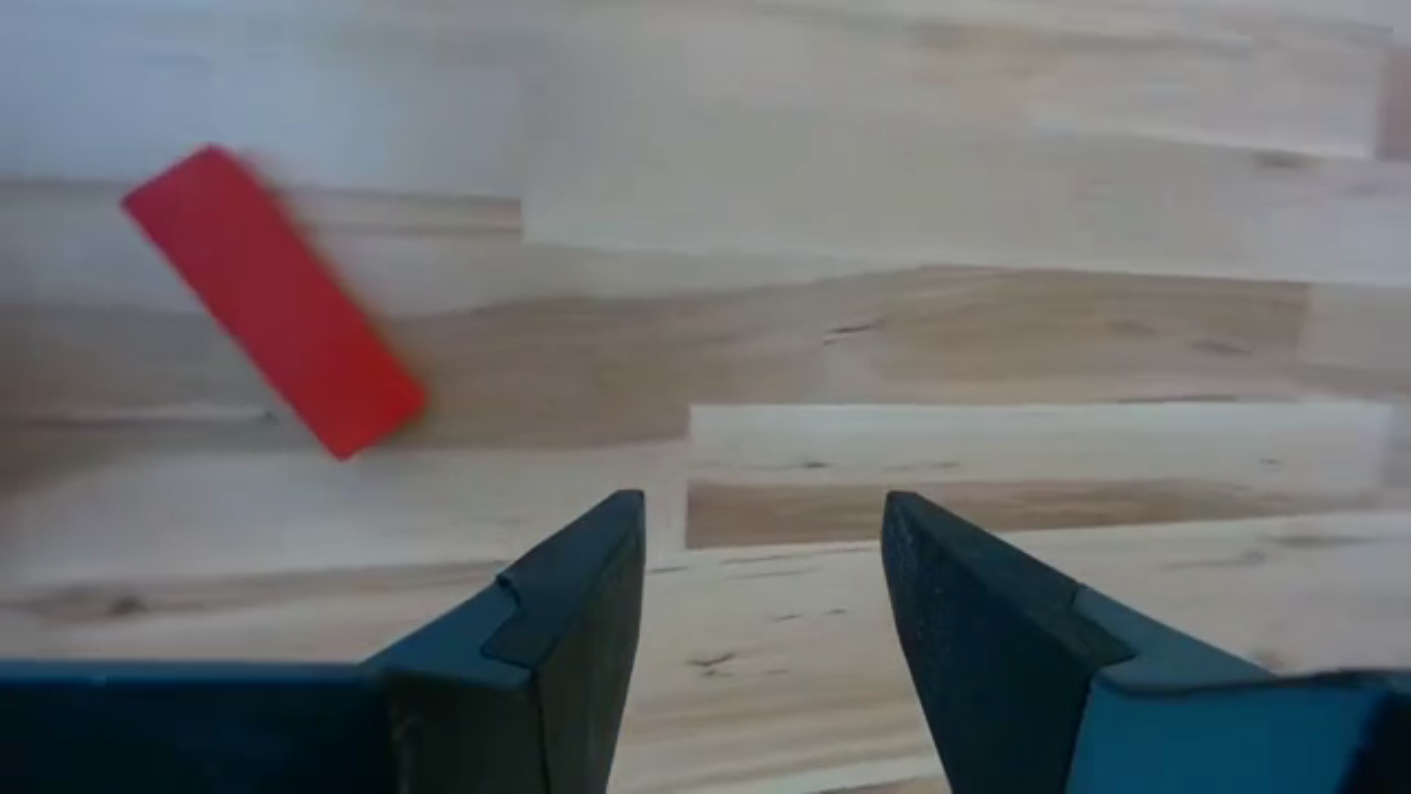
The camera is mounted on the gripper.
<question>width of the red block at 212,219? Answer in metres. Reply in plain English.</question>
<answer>The true width of the red block at 212,219 is 0.026 metres.</answer>
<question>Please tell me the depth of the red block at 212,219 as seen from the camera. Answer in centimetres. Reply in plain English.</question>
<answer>The camera sees the red block at 212,219 at a depth of 16.1 centimetres.</answer>
